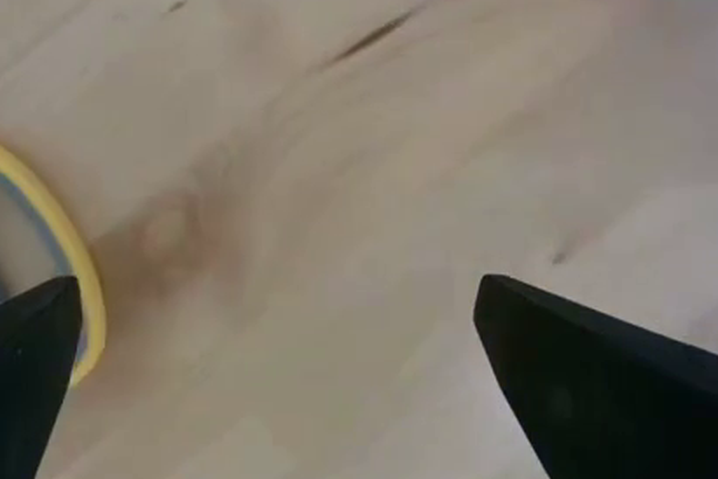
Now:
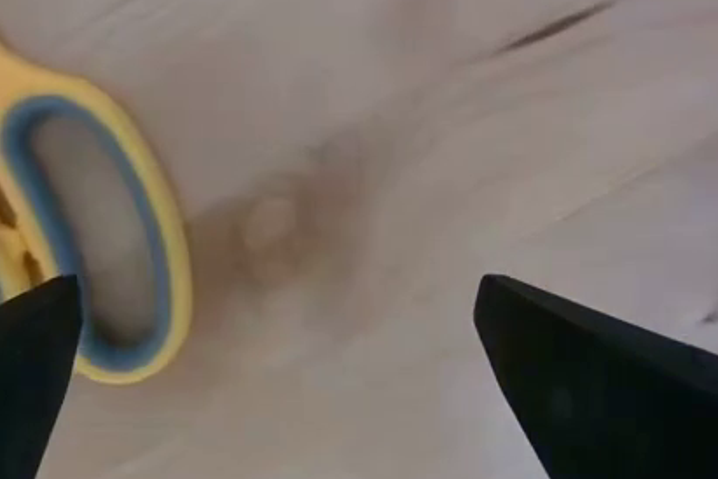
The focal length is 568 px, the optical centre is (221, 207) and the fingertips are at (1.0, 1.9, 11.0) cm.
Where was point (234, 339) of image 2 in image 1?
[149, 339]
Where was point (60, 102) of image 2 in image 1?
out of view
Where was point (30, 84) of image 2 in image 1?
out of view
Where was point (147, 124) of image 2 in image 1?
[42, 168]
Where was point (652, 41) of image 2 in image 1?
[460, 34]
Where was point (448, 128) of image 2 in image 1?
[301, 132]
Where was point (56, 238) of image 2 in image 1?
out of view
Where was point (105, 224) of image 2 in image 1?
[18, 257]
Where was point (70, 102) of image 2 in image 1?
out of view
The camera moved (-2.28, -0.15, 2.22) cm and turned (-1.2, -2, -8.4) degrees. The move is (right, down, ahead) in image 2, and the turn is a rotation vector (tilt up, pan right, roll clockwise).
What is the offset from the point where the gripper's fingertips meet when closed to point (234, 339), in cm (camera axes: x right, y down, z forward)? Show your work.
In image 1: (149, 339)
Lens distortion: small
With the camera's turn undone = (149, 339) rotated by (1.2, 2, 8.4) degrees = (152, 316)
Disparity in x = 152 − 234 = -82 px
Pixels from centre = 152 − 221 = -69 px
Depth = (focal length × move right − pixels from centre × move ahead) ÷ disparity = (568 × (-2.28) − (-69) × 2.22) ÷ (-82) = (-1295.04 − (-153.18)) ÷ (-82) = -1141.86 ÷ (-82) = 13.9 cm
Right of the camera = (x − centre x) × depth ÷ focal length = (234 − 221) × 13.9 ÷ 568 = 0.3 cm
Down from the camera = (y − centre y) × depth ÷ focal length = (339 − 207) × 13.9 ÷ 568 = 3.2 cm
Offset = (right, down, depth) − fingertips = (0.3, 3.2, 13.9) − (1.0, 1.9, 11.0) = (-0.7, 1.3, 2.9) cm
If I closed now, would that point be between the fingertips? no
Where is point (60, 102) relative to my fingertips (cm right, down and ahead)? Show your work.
In image 1: out of view, so can't triangulate
Depth ≈ 11.8 cm
Right of the camera = (x − centre x) × depth ÷ focal length = (60 − 221) × 11.8 ÷ 568 = -3.3 cm
Down from the camera = (y − centre y) × depth ÷ focal length = (102 − 207) × 11.8 ÷ 568 = -2.2 cm
Offset = (right, down, depth) − fingertips = (-3.3, -2.2, 11.8) − (1.0, 1.9, 11.0) = (-4.3, -4.1, 0.8) cm
If I closed now, would that point be between the fingertips? no
